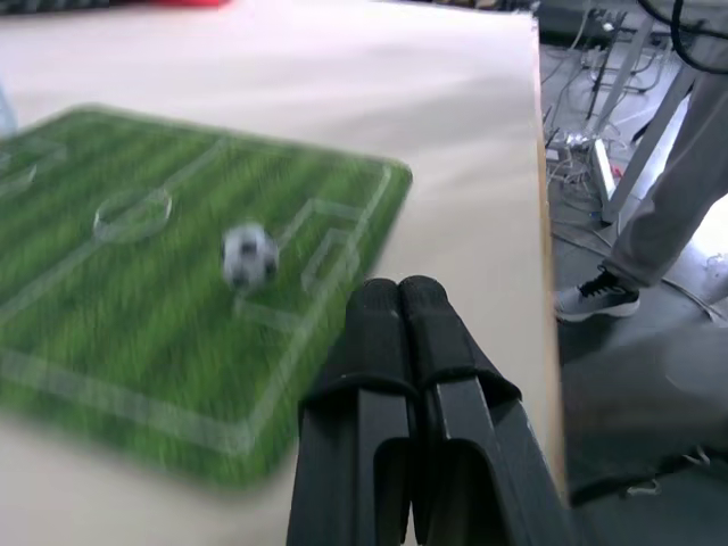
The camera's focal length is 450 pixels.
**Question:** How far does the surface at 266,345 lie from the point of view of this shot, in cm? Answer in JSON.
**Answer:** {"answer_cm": 15.3}

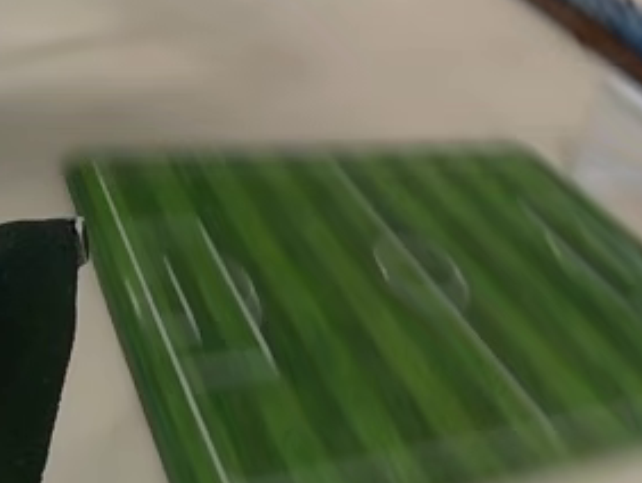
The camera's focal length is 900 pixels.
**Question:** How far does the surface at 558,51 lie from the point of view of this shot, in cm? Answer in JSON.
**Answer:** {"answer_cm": 62.7}

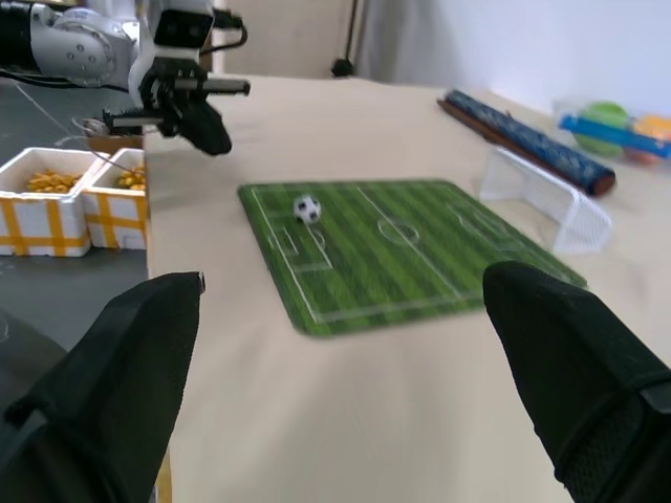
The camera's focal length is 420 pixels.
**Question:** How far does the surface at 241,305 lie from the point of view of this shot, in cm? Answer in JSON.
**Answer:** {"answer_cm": 24.6}

